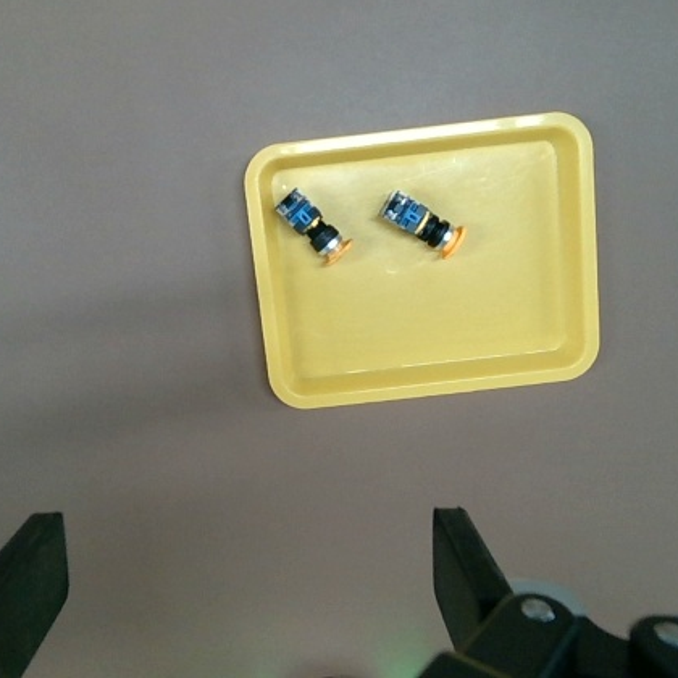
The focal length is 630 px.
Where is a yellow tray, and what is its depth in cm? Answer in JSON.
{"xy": [396, 322], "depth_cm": 64.7}
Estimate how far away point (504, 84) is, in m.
0.607
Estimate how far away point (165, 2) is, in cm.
59.8
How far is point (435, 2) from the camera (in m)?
0.595
